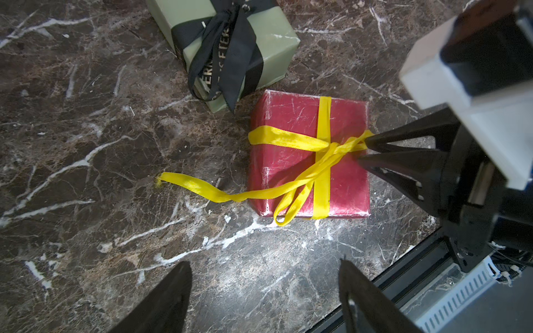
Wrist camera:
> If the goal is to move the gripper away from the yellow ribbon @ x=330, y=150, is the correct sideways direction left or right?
Left
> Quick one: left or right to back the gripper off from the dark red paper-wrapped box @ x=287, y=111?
Left
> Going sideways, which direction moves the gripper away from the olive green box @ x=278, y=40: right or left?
Left
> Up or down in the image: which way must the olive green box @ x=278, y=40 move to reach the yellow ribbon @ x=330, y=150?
Down
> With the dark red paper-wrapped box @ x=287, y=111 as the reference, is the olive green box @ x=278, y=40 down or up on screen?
Up
